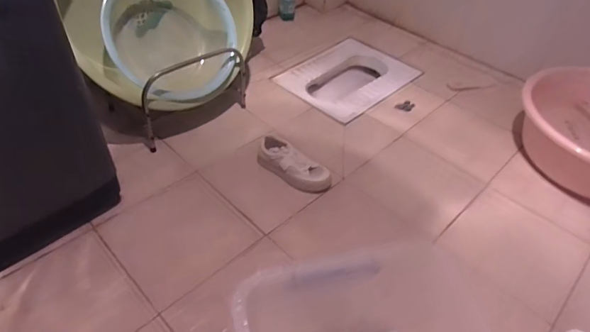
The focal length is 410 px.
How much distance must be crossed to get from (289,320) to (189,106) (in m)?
0.730

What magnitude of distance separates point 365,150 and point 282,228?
425 millimetres

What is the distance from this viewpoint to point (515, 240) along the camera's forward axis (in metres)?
1.034

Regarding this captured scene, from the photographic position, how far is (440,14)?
5.726 ft

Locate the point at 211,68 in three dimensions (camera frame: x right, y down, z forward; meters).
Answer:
(-0.254, -0.297, 1.245)

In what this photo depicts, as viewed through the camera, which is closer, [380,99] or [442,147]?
[442,147]

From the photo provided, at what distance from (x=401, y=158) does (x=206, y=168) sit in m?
0.588

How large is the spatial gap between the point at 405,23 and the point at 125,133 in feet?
4.337

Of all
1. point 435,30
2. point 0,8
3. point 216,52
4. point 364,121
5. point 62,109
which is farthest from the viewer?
point 435,30

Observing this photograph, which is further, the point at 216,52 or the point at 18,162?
the point at 216,52

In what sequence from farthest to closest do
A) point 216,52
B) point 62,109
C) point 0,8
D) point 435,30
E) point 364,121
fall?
point 435,30 > point 364,121 > point 216,52 > point 62,109 > point 0,8

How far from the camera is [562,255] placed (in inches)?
39.77

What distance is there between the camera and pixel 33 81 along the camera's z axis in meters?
0.723

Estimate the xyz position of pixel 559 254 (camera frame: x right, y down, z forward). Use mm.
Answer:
(656, 219, 1012)

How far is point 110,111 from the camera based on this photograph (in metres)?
1.120

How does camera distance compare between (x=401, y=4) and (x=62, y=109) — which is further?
(x=401, y=4)

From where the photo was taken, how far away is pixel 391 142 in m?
1.327

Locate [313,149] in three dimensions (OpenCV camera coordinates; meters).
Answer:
(0.059, -0.052, 1.280)

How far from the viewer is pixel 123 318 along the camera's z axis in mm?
848

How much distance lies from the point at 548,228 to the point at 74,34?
135.1cm

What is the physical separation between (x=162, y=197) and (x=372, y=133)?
687mm

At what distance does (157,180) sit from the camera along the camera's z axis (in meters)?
1.185

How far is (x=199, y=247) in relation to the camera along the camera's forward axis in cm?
100.7
